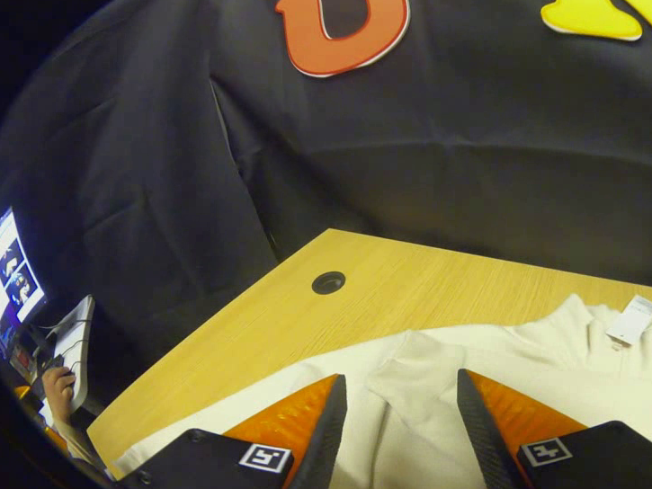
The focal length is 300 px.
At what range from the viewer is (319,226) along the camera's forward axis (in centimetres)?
67.1

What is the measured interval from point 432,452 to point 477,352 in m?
0.129

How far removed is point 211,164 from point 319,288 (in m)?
0.495

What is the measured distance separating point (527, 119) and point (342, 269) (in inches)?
15.05

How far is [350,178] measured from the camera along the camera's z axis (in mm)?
508

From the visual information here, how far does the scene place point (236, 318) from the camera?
0.466m

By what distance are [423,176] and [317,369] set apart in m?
0.330

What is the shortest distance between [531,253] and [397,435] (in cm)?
32.9

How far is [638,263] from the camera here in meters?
0.205

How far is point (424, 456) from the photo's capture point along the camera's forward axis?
0.173 meters

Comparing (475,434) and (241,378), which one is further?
(241,378)

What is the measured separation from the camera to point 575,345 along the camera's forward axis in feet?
0.651

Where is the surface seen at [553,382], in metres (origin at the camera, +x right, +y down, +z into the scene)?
(0.206, 0.152, 0.179)

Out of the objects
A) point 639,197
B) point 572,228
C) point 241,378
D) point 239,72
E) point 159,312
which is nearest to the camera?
point 639,197

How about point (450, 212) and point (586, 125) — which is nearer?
point (586, 125)

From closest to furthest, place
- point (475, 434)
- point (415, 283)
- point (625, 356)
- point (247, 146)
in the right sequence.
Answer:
1. point (475, 434)
2. point (625, 356)
3. point (415, 283)
4. point (247, 146)

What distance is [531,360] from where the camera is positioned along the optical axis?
212mm

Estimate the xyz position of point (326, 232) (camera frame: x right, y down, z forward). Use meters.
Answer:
(-0.001, -0.030, 0.637)

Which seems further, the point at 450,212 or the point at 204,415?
the point at 450,212

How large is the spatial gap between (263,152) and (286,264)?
1.025 ft

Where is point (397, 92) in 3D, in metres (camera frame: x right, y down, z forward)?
(0.084, -0.241, 0.341)

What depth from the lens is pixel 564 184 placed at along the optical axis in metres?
0.250

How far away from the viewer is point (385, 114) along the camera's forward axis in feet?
1.237
